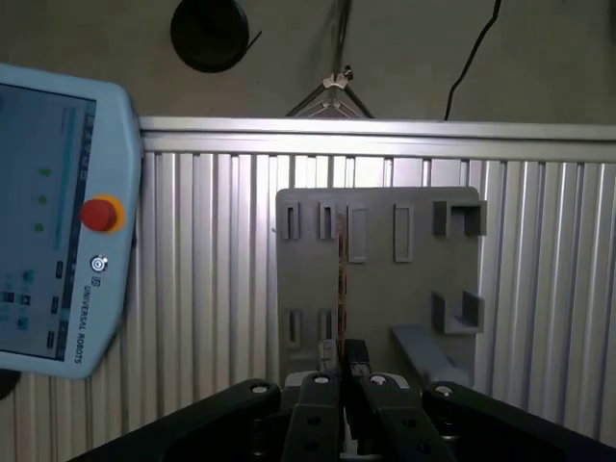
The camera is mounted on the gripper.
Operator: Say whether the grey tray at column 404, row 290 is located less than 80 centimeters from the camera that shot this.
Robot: yep
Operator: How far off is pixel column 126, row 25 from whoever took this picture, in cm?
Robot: about 115.0 centimeters
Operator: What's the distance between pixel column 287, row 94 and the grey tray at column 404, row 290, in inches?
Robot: about 36.3 inches
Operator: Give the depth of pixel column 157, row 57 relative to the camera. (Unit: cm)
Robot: about 115.8 centimeters
